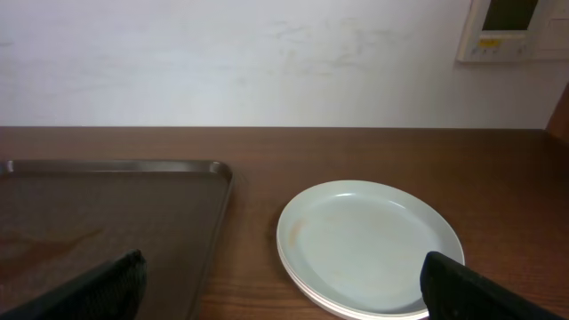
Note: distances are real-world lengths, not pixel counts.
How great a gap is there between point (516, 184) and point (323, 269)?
1.161 ft

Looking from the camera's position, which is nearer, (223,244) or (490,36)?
(223,244)

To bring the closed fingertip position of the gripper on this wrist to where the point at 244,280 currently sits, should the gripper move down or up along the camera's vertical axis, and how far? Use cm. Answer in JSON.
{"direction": "down", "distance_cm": 8.7}

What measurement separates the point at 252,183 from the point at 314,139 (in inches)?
7.50

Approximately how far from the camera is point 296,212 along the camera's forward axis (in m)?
0.349

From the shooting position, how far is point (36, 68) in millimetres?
581

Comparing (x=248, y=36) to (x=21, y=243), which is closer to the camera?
(x=21, y=243)

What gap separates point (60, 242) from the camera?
13.07 inches

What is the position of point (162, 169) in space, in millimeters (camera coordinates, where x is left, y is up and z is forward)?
(194, -17, 466)

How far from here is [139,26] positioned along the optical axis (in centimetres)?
53.7

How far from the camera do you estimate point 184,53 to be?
559mm

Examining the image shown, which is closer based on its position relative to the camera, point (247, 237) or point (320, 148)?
point (247, 237)

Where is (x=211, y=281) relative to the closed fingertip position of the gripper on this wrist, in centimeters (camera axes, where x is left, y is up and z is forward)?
(7.1, -8.8, 19.3)

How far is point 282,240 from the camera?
0.309m

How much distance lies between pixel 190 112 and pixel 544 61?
70.5 cm

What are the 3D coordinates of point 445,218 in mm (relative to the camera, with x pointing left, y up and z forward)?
(-212, -77, 370)

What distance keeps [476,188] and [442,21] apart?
30.6 cm

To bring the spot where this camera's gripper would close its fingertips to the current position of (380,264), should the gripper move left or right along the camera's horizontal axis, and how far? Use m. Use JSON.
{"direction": "right", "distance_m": 0.104}

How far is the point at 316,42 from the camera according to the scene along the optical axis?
0.541m

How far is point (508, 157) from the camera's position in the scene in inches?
20.04

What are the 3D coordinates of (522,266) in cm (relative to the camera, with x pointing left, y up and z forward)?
(-25.5, -11.4, 30.3)

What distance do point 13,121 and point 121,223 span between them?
0.518m

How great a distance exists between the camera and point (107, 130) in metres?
0.618

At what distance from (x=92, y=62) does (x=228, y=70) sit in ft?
0.891

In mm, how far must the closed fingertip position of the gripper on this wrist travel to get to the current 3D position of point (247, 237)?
256
